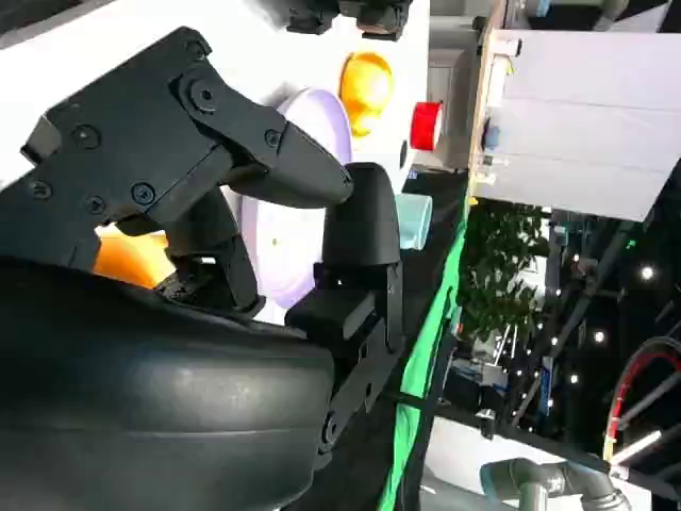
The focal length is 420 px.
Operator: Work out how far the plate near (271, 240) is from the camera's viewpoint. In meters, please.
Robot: Around 0.365 m
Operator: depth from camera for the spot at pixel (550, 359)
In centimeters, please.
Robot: Around 480.8 cm
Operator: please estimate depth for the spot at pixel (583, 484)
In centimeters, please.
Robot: Around 152.1 cm
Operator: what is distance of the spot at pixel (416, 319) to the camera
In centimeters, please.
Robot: Around 101.6 cm
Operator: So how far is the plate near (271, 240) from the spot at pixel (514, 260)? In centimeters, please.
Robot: Around 401.3 cm
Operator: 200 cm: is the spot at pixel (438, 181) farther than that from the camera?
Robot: Nope
